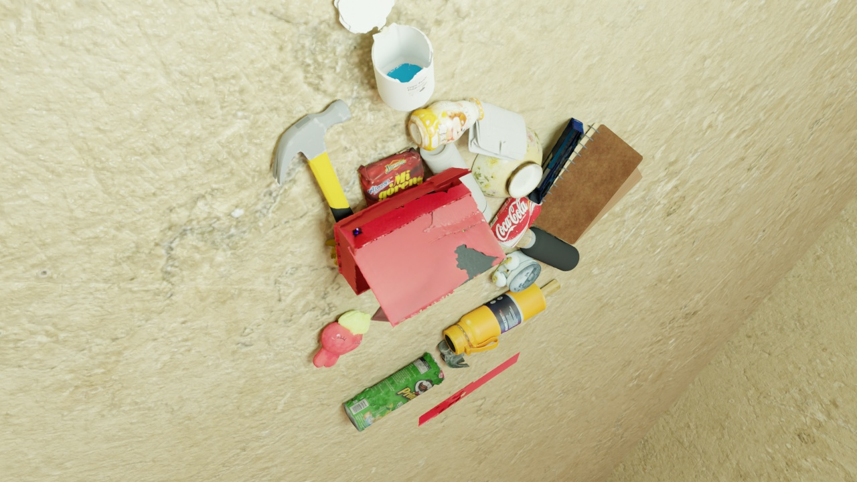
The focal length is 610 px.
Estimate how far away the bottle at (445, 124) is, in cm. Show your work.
Edges: (408, 136), (482, 108)
True size parallel to the image plane ≈ 11.6 cm
Apparent size = sqrt((482 - 408)^2 + (136 - 108)^2) = 79 px
Distance from the camera = focal length * true size / apparent size = 610 * 11.6 / 79 = 89.6 cm
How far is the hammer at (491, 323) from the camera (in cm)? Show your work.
Edges: (440, 352), (560, 285)
True size parallel to the image plane ≈ 32.3 cm
Apparent size = sqrt((560 - 440)^2 + (352 - 285)^2) = 137 px
Distance from the camera = focal length * true size / apparent size = 610 * 32.3 / 137 = 143.8 cm
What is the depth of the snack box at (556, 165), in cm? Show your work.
Edges: (580, 121), (531, 200)
True size parallel to the image plane ≈ 16.6 cm
Apparent size = sqrt((580 - 531)^2 + (200 - 121)^2) = 93 px
Distance from the camera = focal length * true size / apparent size = 610 * 16.6 / 93 = 108.9 cm
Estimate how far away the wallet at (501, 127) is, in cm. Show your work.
Edges: (469, 132), (526, 132)
True size parallel to the image plane ≈ 9.1 cm
Apparent size = 526 - 469 = 57 px
Distance from the camera = focal length * true size / apparent size = 610 * 9.1 / 57 = 97.4 cm
